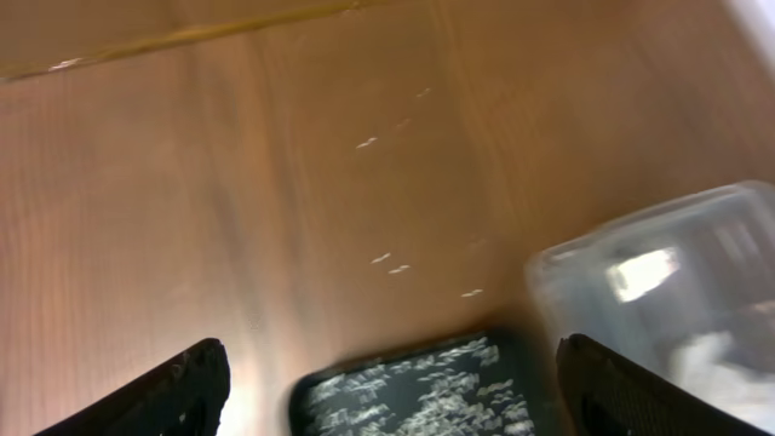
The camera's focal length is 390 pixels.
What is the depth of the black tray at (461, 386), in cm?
32.0
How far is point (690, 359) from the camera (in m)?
0.331
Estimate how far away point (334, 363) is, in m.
0.327
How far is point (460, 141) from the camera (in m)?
0.391
